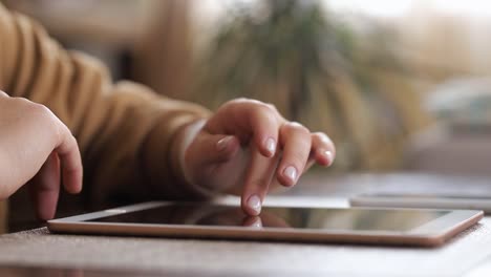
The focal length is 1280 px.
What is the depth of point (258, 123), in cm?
85.6
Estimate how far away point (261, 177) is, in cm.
81.5
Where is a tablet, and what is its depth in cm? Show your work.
Pixel: (275, 224)
Endpoints: (51, 220), (473, 224)
Apparent span = √((473 − 51)² + (224 − 220)²) = 422 px
Real span ≈ 23.5 cm
Depth = focal length × real span ÷ apparent span = 1280 × 23.5 ÷ 422 = 71.3 cm
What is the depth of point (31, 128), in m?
0.752
